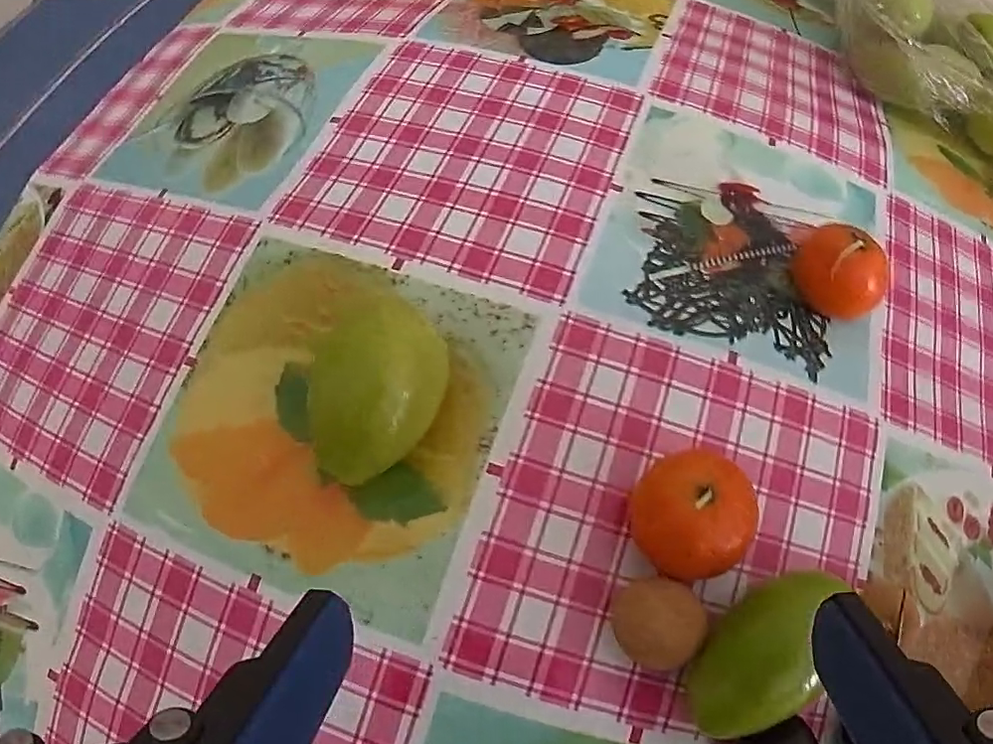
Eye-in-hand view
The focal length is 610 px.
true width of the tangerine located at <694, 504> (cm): 3.5
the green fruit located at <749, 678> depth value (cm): 14.3
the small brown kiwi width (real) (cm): 2.6
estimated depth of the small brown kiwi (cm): 15.4
